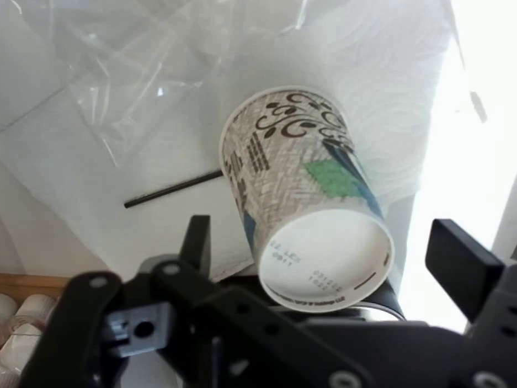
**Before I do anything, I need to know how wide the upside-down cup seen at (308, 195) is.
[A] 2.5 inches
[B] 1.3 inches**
A

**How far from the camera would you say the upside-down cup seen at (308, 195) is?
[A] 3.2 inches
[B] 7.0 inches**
B

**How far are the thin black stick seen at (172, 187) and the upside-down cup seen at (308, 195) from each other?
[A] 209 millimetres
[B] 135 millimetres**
B

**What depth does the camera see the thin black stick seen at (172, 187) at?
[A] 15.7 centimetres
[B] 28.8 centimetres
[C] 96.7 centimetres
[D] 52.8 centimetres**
B

